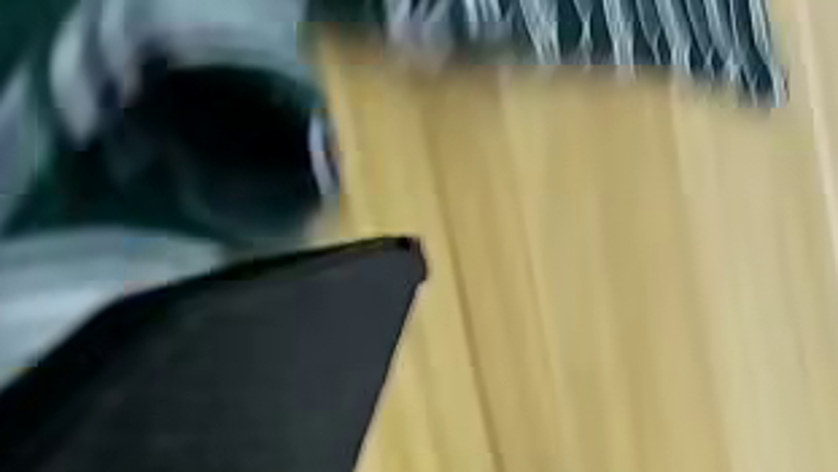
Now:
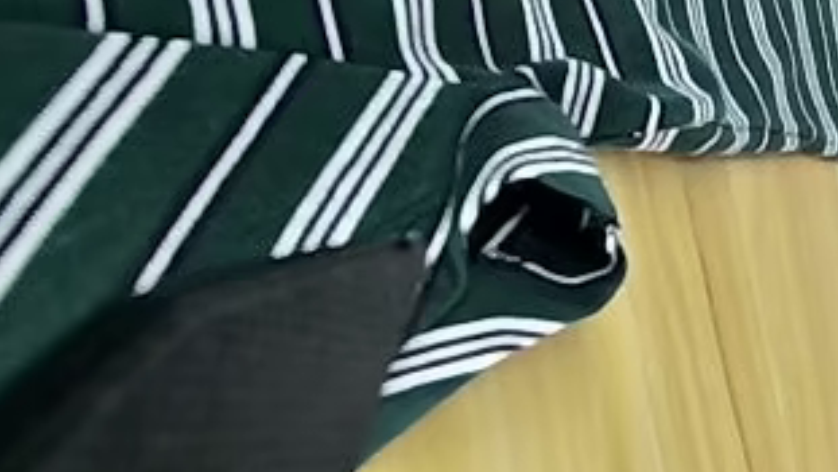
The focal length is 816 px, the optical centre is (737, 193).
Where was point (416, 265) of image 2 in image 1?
on the gripper
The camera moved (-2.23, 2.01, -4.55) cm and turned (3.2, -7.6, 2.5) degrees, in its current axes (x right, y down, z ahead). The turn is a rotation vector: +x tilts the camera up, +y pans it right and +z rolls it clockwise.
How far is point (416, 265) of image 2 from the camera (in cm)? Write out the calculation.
Same point in image 1: it moves with the camera, so can't triangulate
Estimated depth: about 9.1 cm
